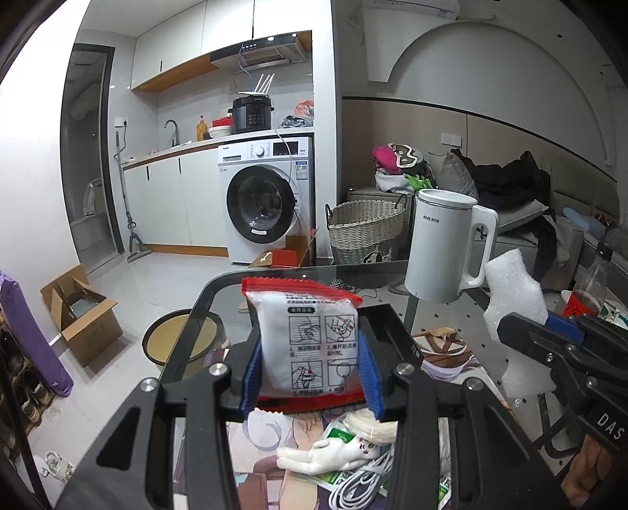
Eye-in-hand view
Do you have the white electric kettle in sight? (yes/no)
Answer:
Yes
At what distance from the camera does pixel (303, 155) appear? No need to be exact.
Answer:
Around 1.3 meters
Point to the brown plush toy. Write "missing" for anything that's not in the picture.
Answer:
missing
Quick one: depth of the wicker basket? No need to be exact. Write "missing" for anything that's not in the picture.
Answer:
Around 1.2 meters
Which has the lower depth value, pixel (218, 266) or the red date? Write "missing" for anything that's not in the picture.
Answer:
missing
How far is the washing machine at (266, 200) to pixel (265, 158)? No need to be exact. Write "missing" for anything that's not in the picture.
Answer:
Around 0.3 meters
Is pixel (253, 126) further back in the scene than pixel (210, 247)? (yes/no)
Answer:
No
